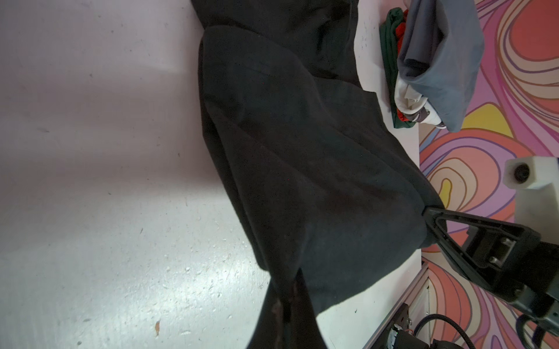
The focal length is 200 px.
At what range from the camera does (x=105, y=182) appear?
129 mm

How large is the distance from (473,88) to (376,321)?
1.676 ft

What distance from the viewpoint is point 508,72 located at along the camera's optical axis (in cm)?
47.0

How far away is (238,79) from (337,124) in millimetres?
114

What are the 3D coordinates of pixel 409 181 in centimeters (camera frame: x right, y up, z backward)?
(12.7, -0.9, -19.3)

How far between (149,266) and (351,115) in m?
0.26

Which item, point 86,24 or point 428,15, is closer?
point 86,24

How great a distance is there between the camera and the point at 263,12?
0.19 m

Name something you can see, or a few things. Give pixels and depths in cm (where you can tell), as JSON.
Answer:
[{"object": "black cloth", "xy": [302, 151]}, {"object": "folded slate-grey t-shirt", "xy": [438, 60], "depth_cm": 30.7}]

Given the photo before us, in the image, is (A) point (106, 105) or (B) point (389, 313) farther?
(B) point (389, 313)

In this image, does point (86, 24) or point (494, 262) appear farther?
point (494, 262)

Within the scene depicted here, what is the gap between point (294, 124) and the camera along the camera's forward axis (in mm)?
174

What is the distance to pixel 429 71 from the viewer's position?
30.9cm

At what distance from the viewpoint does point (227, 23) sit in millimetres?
170

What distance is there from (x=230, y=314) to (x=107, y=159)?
162 mm

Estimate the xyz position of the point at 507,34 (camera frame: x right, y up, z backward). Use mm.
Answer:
(547, 310, -470)

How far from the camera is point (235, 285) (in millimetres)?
191

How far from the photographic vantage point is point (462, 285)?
56.0cm
